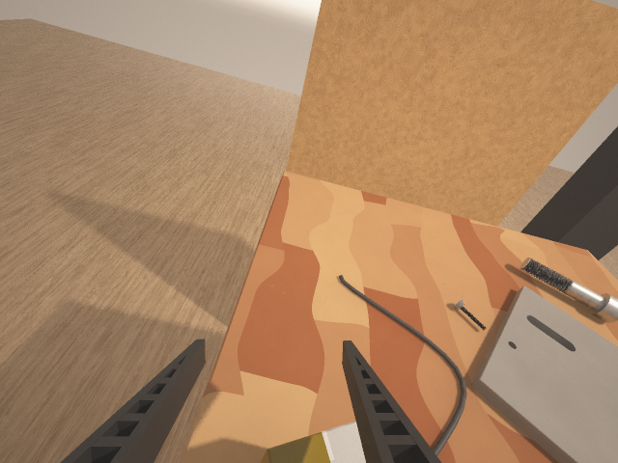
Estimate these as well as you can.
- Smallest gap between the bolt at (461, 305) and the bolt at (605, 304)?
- 5.5 inches
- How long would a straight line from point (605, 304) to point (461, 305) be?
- 7.9 inches
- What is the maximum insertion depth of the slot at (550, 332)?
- 0.3 inches
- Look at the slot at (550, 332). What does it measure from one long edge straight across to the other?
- 0.6 inches
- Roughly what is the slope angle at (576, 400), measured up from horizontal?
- 0°
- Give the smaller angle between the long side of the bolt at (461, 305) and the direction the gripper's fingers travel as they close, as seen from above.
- 58°
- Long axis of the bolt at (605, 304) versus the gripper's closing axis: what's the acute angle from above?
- 38°
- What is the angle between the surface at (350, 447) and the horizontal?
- 0°
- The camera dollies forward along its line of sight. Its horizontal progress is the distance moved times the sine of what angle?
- 52°
